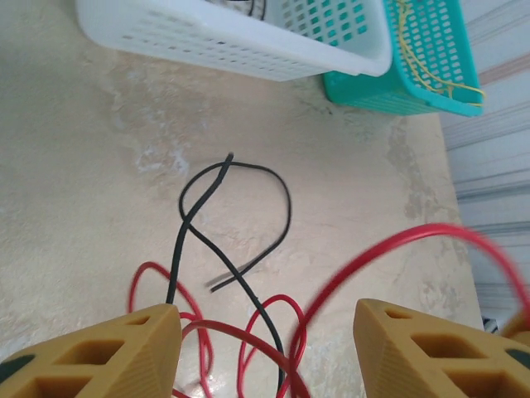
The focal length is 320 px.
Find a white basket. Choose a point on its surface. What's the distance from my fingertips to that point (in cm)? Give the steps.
Where the fingertips would meet: pixel (264, 314), depth ≈ 9.4 cm
White basket: pixel (242, 37), depth ≈ 17.1 cm
Forward = object depth − fingertip depth = 17.1 − 9.4 = 7.7 cm
Right of the fingertips ≈ -1.1 cm
Down from the fingertips ≈ -11.9 cm
Distance = √(forward² + right² + down²) = √(7.7² + (-1.1)² + (-11.9)²) = 14.2 cm
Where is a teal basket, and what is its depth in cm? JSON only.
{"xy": [435, 33], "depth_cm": 48.2}
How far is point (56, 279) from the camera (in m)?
0.19
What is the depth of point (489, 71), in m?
0.63
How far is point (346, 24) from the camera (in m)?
0.30
